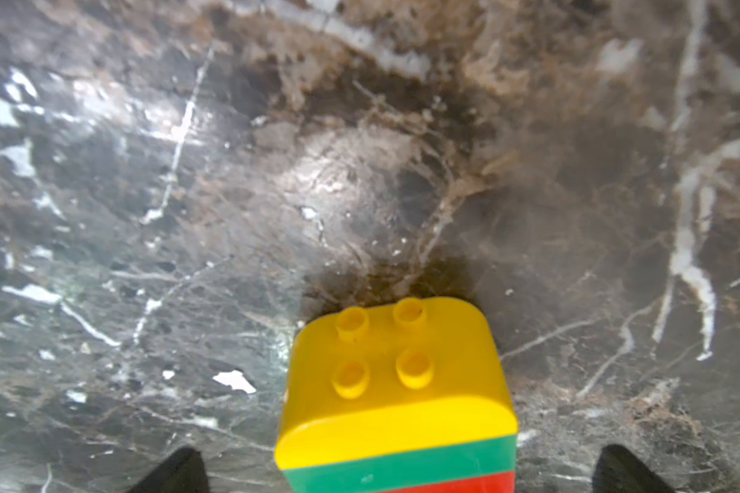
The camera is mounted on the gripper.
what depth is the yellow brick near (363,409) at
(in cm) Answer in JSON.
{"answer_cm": 9.6}
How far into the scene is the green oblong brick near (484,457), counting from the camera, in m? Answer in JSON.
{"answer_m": 0.110}
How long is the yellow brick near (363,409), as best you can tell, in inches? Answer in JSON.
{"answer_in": 2.2}
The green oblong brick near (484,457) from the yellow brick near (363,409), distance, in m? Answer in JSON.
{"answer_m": 0.038}
